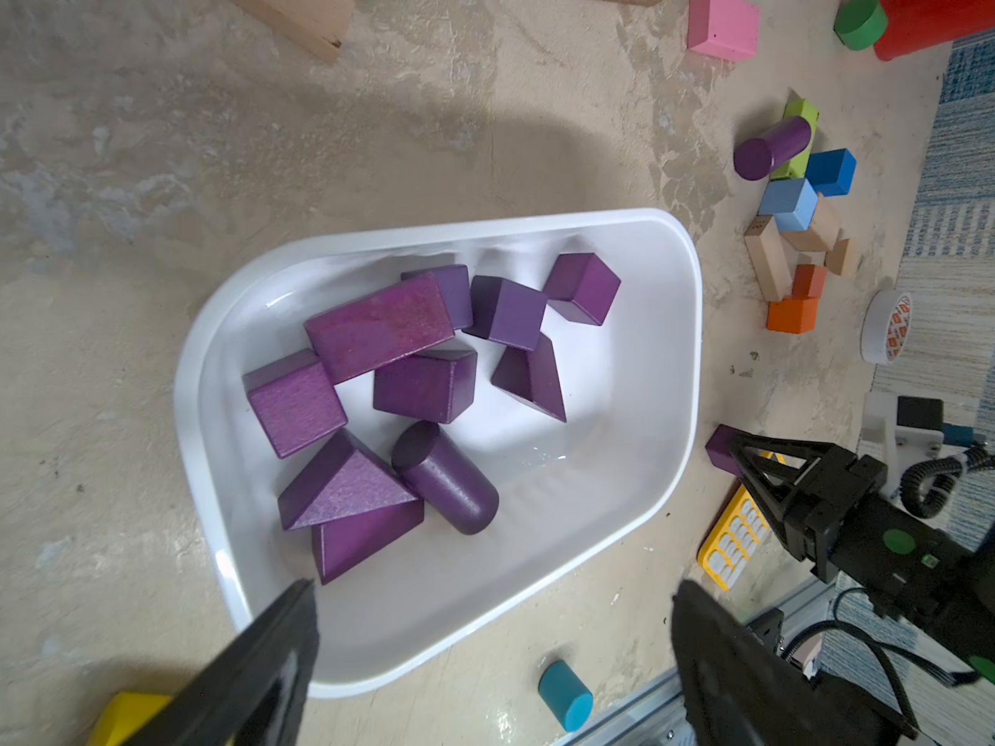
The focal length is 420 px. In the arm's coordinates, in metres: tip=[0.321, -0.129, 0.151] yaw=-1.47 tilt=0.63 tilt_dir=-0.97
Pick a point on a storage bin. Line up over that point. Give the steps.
Storage bin: pixel (691, 324)
Spot straight below the gripper: (363, 442)
Offset right in the image ≈ 0.178 m
Offset up in the image ≈ 0.043 m
Image right, in the arm's axes = (cos(yaw), sin(yaw)) = (cos(-1.47), sin(-1.47)) = (0.101, -0.995)
Image up, in the arm's axes = (-sin(yaw), cos(yaw)) = (0.995, 0.101)
Move = offset right × image right + offset up × image up = 0.178 × (0.101, -0.995) + 0.043 × (0.995, 0.101) = (0.061, -0.173) m
Target = tip + move = (0.321, -0.129) + (0.061, -0.173) = (0.382, -0.302) m
Length of the move = √(0.061² + (-0.173)²) = 0.183 m
Lined up before the move (within 0.02 m)? 0.183 ≥ 0.02, so no
